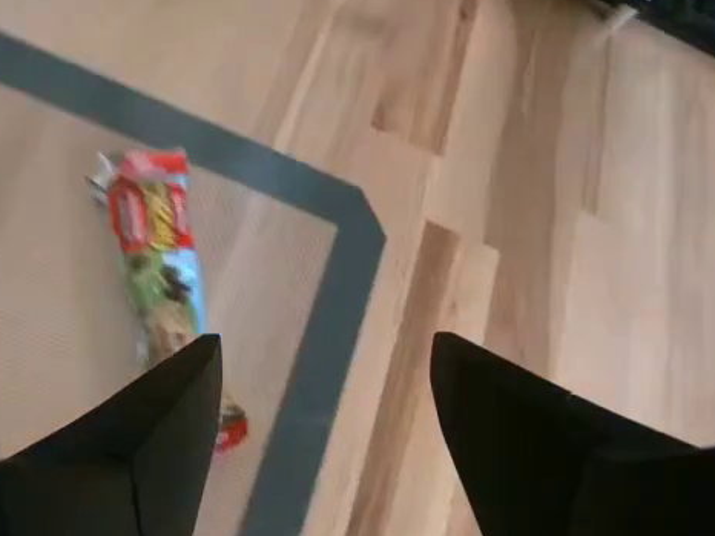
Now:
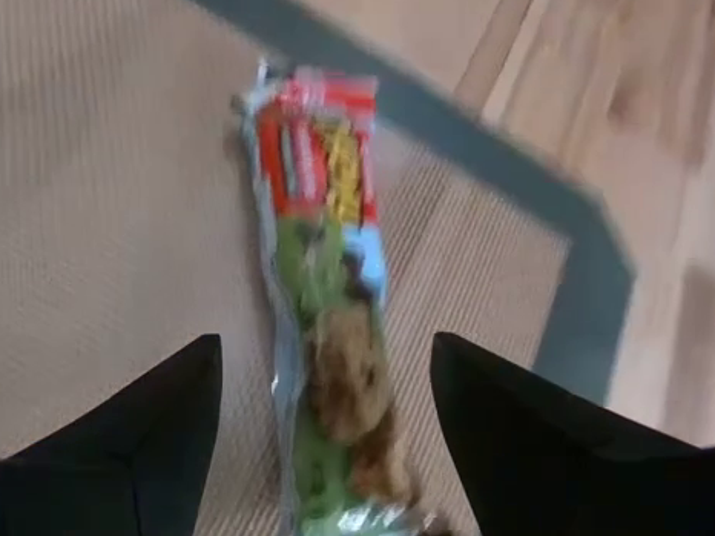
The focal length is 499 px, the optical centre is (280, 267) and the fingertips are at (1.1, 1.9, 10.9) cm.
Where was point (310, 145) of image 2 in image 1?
[138, 210]
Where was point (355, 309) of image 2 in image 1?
[170, 307]
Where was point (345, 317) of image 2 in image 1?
[164, 308]
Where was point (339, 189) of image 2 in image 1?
[161, 228]
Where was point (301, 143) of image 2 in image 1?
[132, 211]
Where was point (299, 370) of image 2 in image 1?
[144, 340]
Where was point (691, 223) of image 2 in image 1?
[431, 193]
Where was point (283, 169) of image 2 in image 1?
[123, 224]
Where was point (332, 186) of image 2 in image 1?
[155, 227]
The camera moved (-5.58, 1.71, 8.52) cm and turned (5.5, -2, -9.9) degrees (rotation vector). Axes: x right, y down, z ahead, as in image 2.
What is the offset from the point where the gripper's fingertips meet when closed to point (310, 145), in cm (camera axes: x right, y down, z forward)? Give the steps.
In image 1: (138, 210)
Lens distortion: small
With the camera's turn undone = (138, 210) rotated by (-5.5, 2, 9.9) degrees = (165, 237)
Disparity in x = 165 - 310 = -145 px
Pixels from centre = 165 - 280 = -115 px
Depth = (focal length × move right - pixels from centre × move ahead) / disparity = (499 × (-5.58) - (-115) × 8.52) / (-145) = (-2784.42 - (-979.8)) / (-145) = -1804.62 / (-145) = 12.4 cm
Right of the camera = (x - centre x) × depth / focal length = (310 - 280) × 12.4 / 499 = 0.7 cm
Down from the camera = (y - centre y) × depth / focal length = (145 - 267) × 12.4 / 499 = -3.0 cm
From the fingertips = (right, down, depth) - fingertips = (0.7, -3.0, 12.4) - (1.1, 1.9, 10.9) = (-0.4, -4.9, 1.5) cm
Would the fingertips close on that exact spot? no
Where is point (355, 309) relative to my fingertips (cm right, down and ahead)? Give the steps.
In image 1: (170, 307)
Lens distortion: small
With the camera's turn undone = (170, 307) rotated by (-5.5, 2, 9.9) degrees = (178, 337)
Disparity in x = 178 - 355 = -177 px
Pixels from centre = 178 - 280 = -102 px
Depth = (focal length × move right - pixels from centre × move ahead) / disparity = (499 × (-5.58) - (-102) × 8.52) / (-177) = (-2784.42 - (-869.04)) / (-177) = -1915.38 / (-177) = 10.8 cm
Right of the camera = (x - centre x) × depth / focal length = (355 - 280) × 10.8 / 499 = 1.6 cm
Down from the camera = (y - centre y) × depth / focal length = (309 - 267) × 10.8 / 499 = 0.9 cm
From the fingertips = (right, down, depth) - fingertips = (1.6, 0.9, 10.8) - (1.1, 1.9, 10.9) = (0.5, -1.0, -0.1) cm
Would the fingertips close on that exact spot? yes
